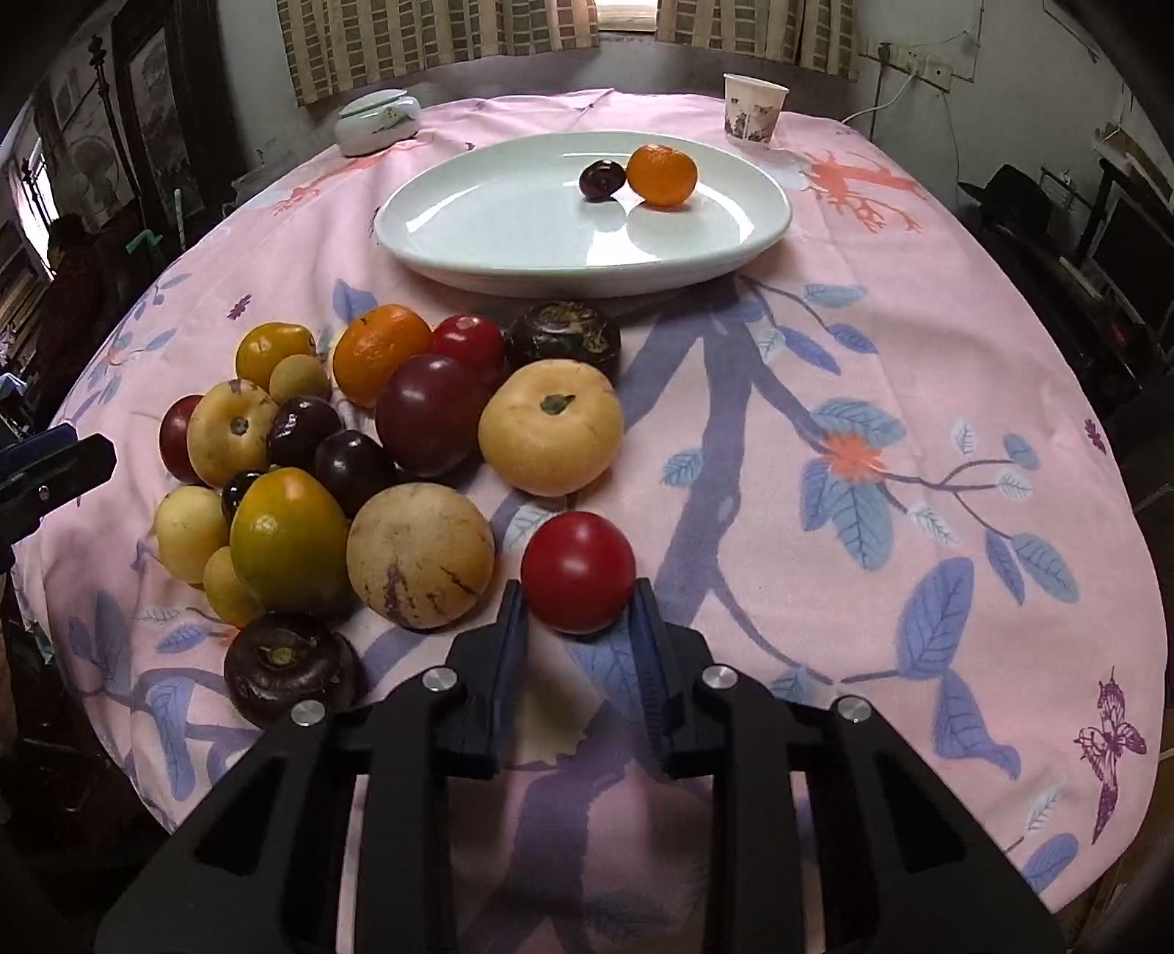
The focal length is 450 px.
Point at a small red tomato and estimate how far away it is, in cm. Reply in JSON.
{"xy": [579, 571], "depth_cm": 10.7}
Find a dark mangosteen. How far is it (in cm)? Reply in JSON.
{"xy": [290, 668], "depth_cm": 9.4}
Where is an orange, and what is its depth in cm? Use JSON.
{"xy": [662, 175], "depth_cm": 23.2}
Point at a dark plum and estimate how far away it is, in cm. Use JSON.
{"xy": [602, 180], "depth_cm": 25.0}
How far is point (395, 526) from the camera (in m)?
0.106
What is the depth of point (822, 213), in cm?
26.1
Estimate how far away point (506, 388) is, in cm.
14.1
